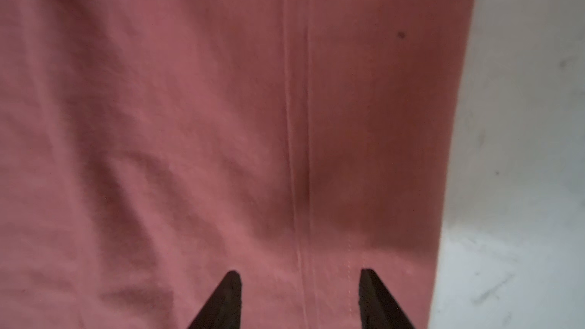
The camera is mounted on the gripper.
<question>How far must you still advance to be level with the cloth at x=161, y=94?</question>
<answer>32 mm forward.</answer>
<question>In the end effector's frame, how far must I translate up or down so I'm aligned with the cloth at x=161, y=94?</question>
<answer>Go 58 mm up.</answer>
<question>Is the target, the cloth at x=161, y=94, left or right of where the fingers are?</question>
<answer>I'm going with left.</answer>
